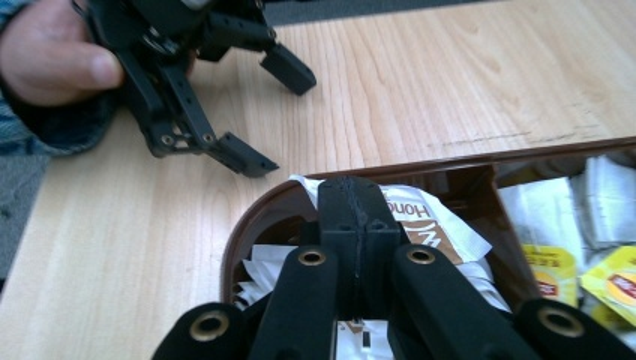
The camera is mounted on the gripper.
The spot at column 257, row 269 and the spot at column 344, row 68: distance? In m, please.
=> 0.189 metres
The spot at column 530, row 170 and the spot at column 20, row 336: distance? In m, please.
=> 0.287 metres
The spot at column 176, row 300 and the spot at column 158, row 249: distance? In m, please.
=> 0.035 metres
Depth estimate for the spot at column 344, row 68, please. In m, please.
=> 0.273 metres
